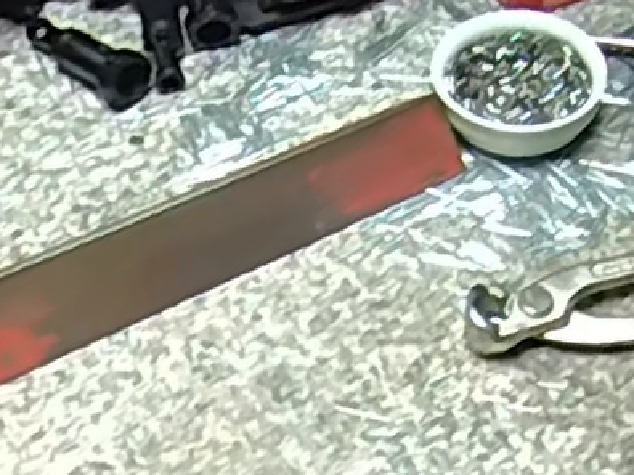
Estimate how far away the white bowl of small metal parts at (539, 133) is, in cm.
47.2
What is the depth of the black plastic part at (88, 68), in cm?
48.8
